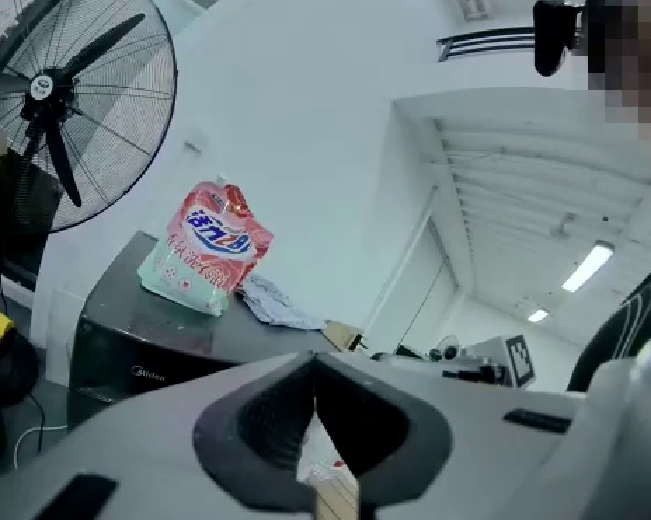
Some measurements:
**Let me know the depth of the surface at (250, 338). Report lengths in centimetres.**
38.5 centimeters.

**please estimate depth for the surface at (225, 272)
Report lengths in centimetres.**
37.5 centimeters.

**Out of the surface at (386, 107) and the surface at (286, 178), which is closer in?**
The surface at (286, 178).

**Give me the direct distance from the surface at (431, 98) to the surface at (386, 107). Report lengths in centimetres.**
33.1 centimeters.

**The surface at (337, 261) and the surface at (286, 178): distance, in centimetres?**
67.8 centimeters.

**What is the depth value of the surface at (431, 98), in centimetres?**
118.1 centimeters.

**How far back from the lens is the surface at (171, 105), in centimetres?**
46.7 centimeters.

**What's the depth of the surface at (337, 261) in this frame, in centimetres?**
148.4 centimeters.

